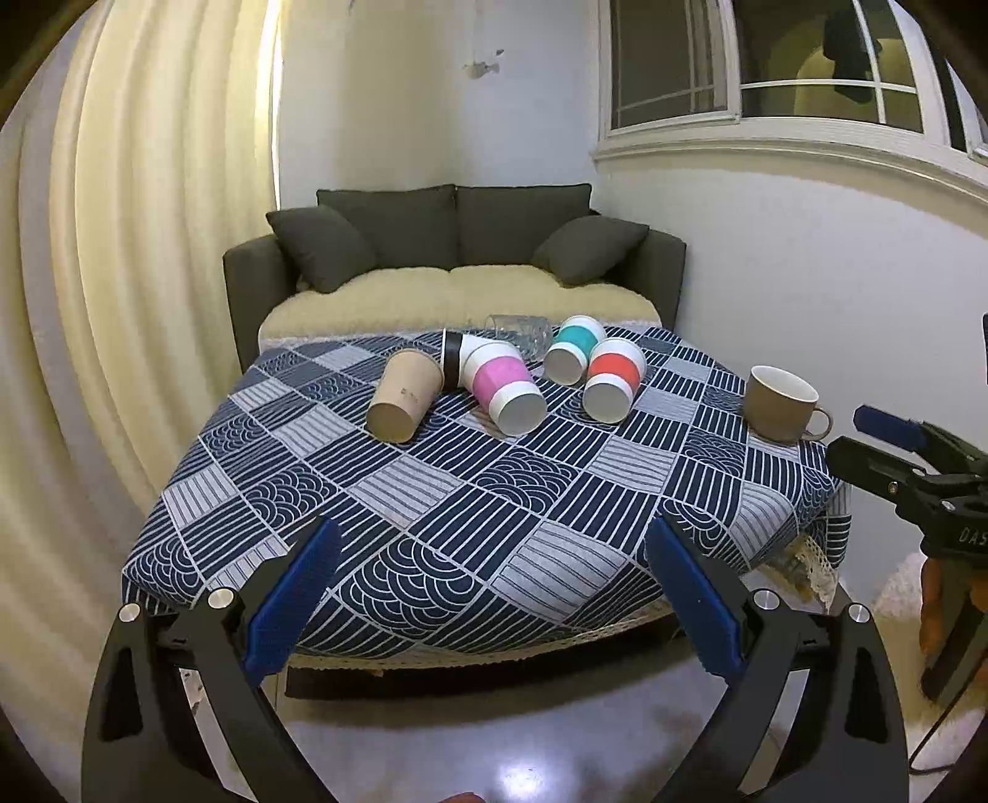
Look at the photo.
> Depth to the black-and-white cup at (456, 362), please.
Its depth is about 43.1 cm.
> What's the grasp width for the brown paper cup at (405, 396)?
Looks like 5.6 cm.
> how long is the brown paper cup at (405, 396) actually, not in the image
Estimated 10.4 cm.
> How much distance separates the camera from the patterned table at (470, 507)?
Roughly 29.5 cm.
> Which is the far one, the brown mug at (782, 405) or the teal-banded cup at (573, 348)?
It's the teal-banded cup.
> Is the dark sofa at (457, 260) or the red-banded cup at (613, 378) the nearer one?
The red-banded cup is closer.
